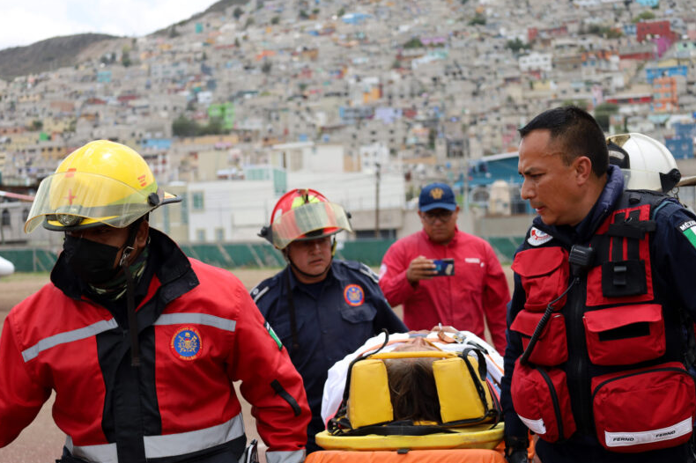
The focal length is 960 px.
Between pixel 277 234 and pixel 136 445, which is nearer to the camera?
pixel 136 445

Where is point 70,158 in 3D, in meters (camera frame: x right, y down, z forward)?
(-1.04, -0.27, 3.61)

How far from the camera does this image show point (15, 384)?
3538 millimetres

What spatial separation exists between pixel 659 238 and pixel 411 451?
4.47ft

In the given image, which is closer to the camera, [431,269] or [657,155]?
[657,155]

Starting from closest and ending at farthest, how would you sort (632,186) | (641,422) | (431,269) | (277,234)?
1. (641,422)
2. (632,186)
3. (277,234)
4. (431,269)

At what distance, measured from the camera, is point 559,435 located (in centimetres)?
345

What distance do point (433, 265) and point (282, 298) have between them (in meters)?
1.57

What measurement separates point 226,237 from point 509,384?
3000 inches

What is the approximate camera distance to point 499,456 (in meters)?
3.89

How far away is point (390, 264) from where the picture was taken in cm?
749

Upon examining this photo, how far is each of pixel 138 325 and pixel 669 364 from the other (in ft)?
6.11

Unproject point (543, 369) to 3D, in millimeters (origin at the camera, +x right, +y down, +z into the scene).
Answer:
(710, 502, 3496)

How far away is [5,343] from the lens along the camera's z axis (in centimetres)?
353

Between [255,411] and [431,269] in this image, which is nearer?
[255,411]

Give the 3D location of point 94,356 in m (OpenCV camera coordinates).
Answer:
(-0.90, 0.45, 3.44)

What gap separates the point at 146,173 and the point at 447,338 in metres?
2.05

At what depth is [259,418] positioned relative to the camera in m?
3.75

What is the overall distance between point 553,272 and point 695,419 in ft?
2.40

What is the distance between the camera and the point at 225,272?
3.73 metres

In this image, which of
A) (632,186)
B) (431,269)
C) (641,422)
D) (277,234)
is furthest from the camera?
(431,269)

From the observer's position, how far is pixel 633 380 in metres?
3.26

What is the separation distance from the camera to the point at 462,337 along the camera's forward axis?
205 inches
